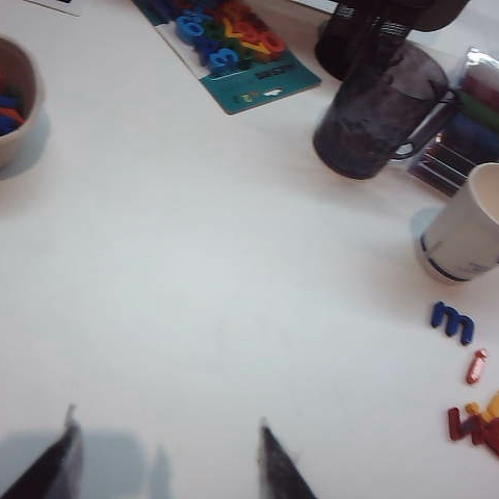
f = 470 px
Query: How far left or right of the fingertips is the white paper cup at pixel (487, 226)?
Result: 19.8 centimetres to the right
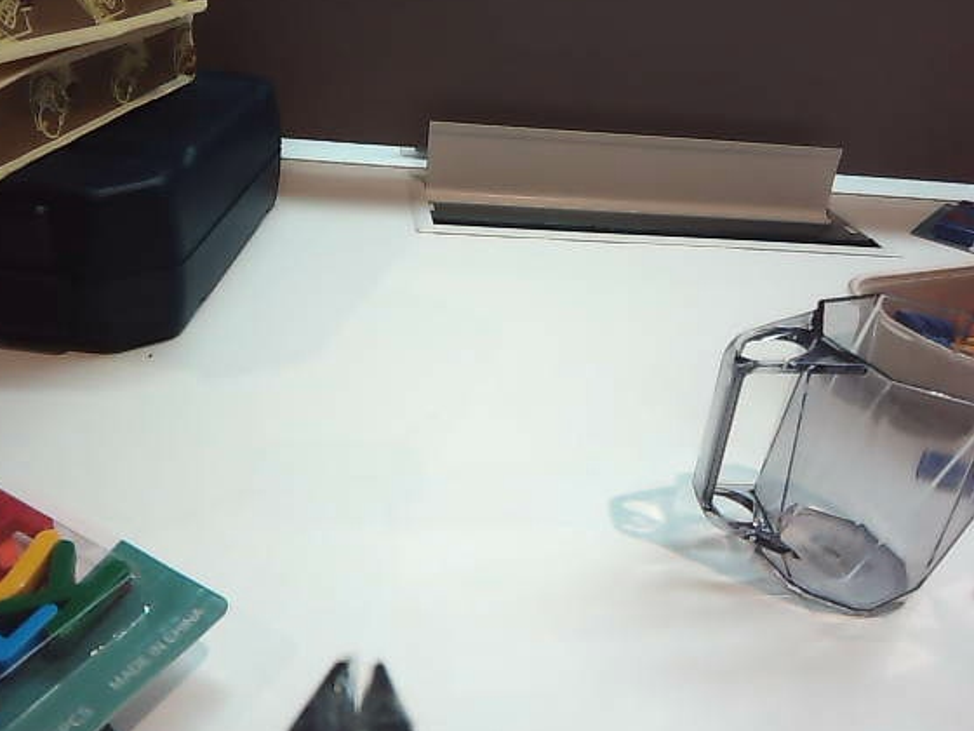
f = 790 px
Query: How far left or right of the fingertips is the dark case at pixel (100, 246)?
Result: 15.3 centimetres to the left
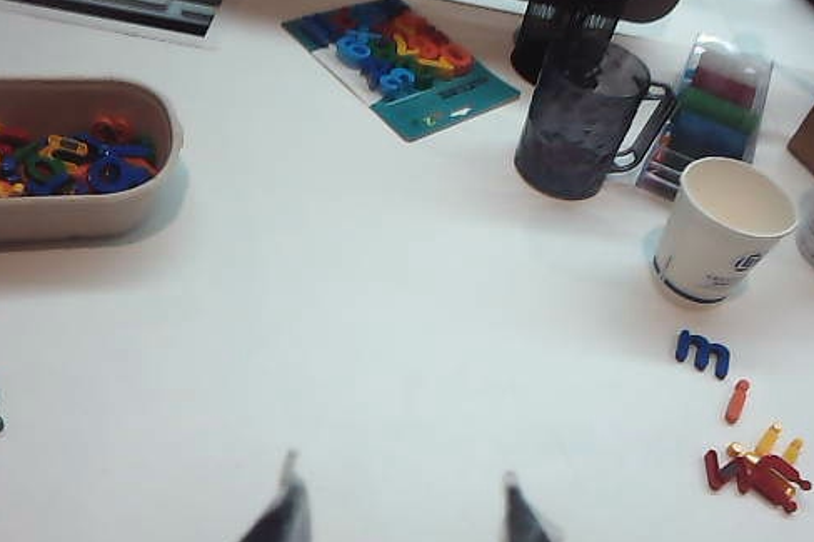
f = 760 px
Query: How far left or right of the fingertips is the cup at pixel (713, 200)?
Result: 16.2 centimetres to the right
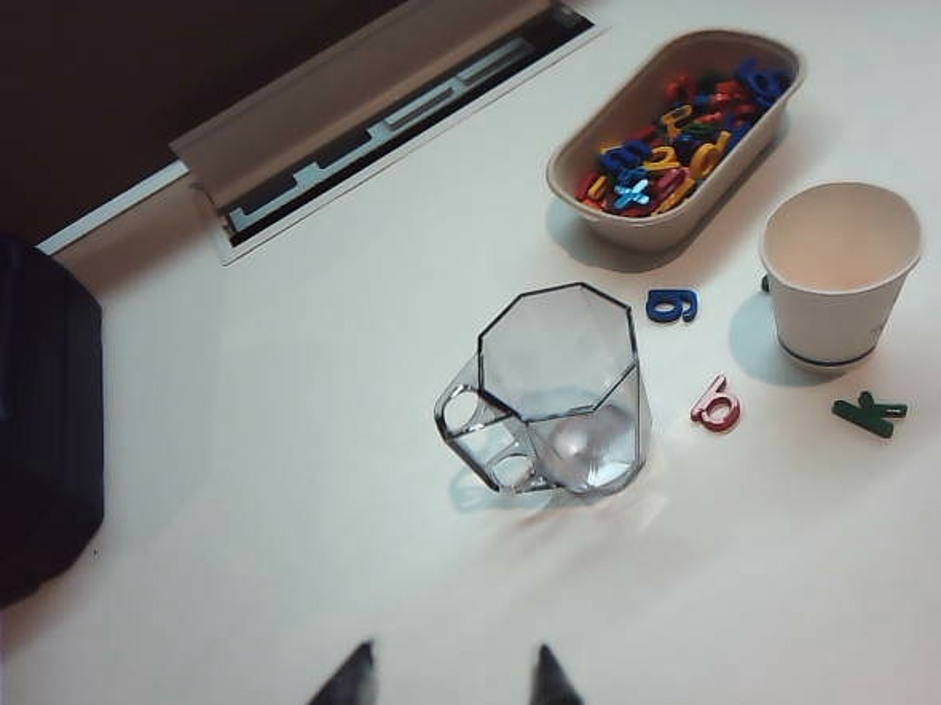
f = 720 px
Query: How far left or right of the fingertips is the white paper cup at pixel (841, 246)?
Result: 17.5 centimetres to the right
